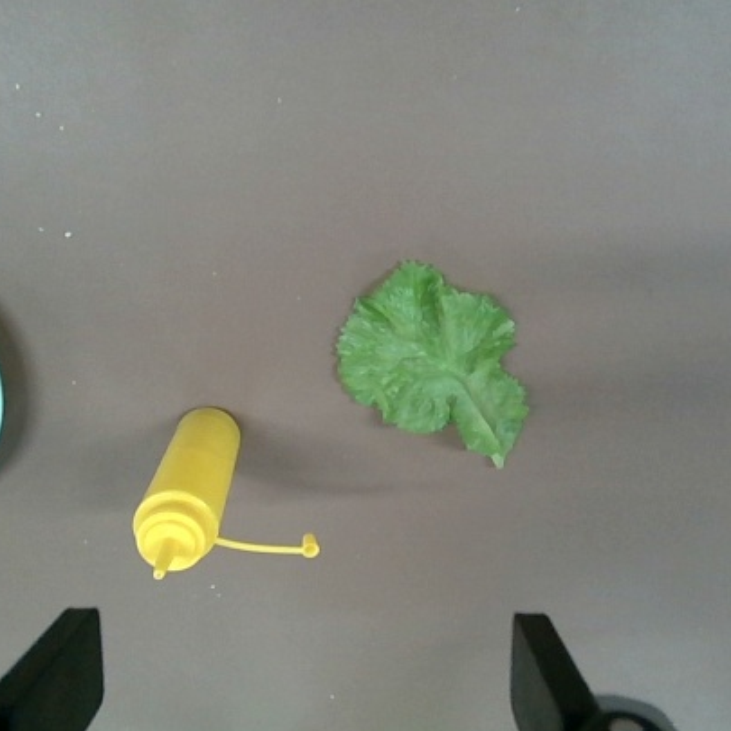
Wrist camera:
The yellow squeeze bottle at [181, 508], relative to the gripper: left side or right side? left
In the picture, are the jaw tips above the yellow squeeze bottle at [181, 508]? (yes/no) No
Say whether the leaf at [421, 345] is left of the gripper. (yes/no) No
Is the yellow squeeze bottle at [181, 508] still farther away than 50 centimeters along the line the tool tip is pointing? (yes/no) No
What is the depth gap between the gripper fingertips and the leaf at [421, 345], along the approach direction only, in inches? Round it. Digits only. 13
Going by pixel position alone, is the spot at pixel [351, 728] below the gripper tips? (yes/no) Yes
